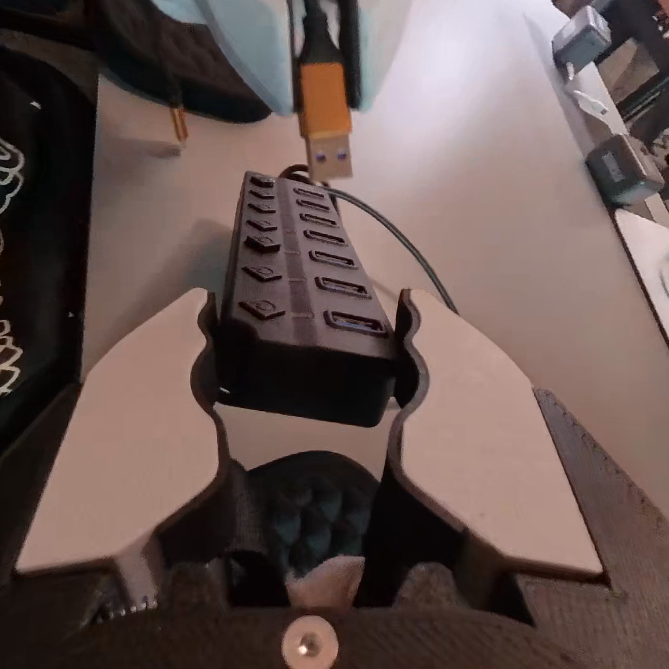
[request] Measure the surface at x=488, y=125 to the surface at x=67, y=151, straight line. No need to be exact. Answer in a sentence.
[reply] I'd say 42 cm.
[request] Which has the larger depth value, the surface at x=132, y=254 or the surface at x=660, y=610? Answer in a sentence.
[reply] The surface at x=132, y=254 is farther.
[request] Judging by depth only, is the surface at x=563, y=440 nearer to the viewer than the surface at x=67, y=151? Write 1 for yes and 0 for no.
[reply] 1
